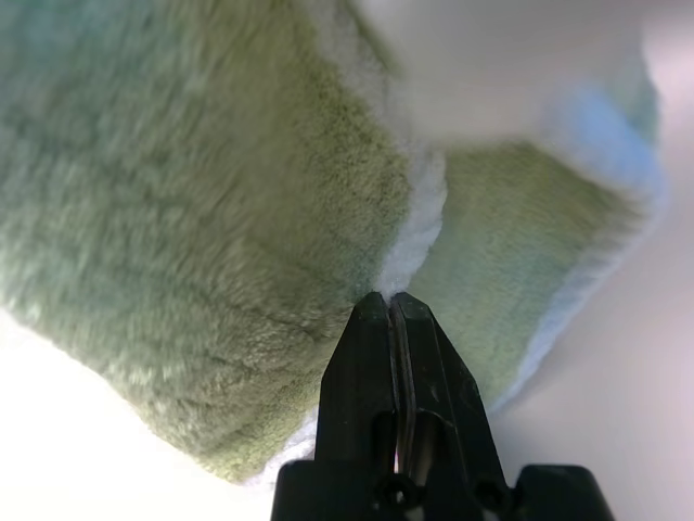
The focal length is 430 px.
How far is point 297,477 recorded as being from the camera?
0.059 m

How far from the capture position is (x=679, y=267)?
184mm

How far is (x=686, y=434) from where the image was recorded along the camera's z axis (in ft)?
0.452
